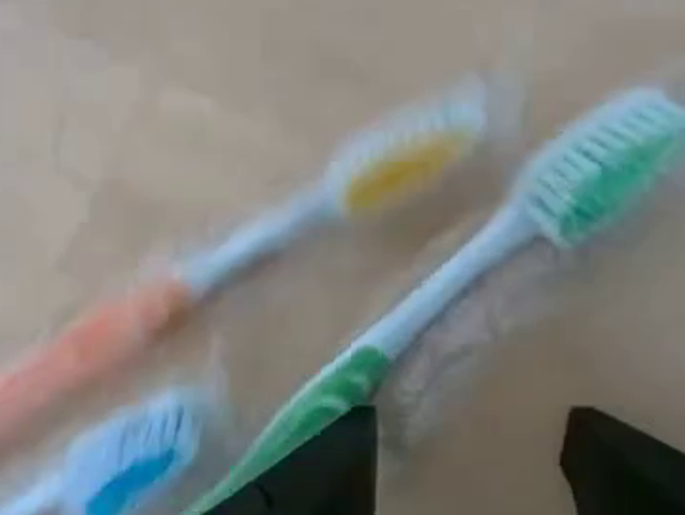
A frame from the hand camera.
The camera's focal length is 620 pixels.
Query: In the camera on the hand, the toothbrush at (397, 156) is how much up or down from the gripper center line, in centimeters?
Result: A correction of 4.4 cm up.
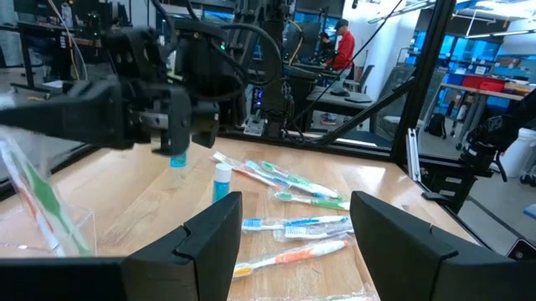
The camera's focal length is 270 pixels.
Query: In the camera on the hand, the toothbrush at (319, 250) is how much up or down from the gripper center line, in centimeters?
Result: A correction of 19.1 cm down.
